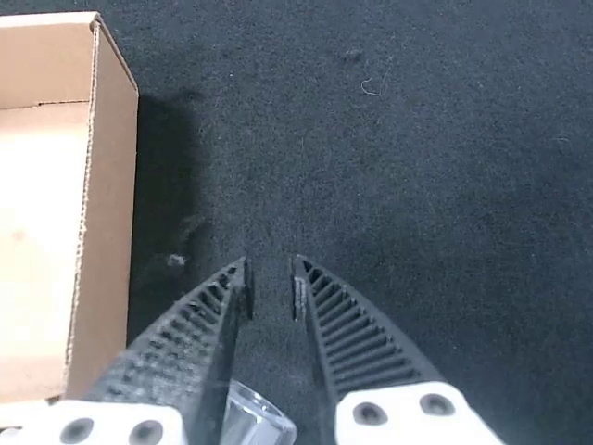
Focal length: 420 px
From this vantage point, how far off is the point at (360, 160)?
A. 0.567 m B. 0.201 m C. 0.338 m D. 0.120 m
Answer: B
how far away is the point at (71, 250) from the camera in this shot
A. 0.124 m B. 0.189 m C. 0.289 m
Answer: B
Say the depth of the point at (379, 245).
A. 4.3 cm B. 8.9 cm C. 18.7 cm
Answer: C
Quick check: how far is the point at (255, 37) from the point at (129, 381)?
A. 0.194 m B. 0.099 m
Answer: A
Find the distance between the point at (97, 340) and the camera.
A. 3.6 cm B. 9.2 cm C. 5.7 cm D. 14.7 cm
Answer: D
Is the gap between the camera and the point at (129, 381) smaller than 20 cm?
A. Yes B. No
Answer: A
